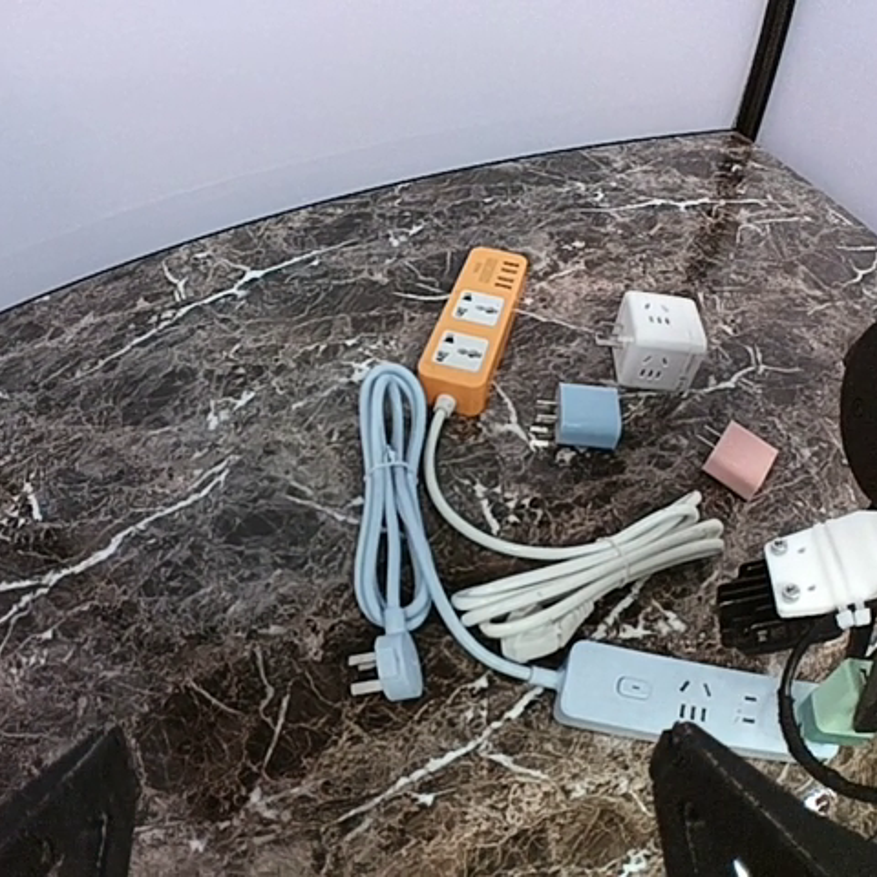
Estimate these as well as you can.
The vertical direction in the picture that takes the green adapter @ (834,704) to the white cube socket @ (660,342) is up.
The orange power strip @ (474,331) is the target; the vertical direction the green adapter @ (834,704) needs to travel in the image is up.
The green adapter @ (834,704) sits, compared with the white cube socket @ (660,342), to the right in the photo.
